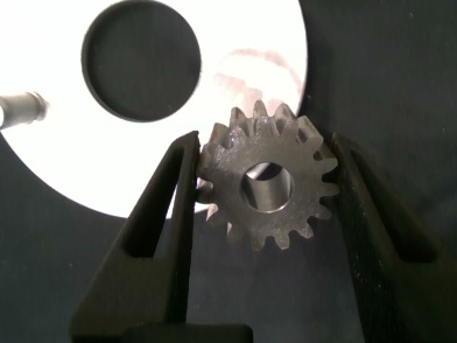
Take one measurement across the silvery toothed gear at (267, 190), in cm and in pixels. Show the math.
Physical span ≈ 3.5 cm
Edge pixels: (267, 114), (267, 236)
Span in the image = 236 - 114 = 122 px
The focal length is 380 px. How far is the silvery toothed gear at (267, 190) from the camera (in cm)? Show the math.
Depth = focal length * physical span / span in the image = 380 * 3.5 / 122 = 10.9 cm
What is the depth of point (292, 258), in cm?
18.5
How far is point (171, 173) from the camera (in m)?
0.10
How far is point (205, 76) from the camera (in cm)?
15.9
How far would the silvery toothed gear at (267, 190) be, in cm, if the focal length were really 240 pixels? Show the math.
Depth = focal length * physical span / span in the image = 240 * 3.5 / 122 = 6.9 cm
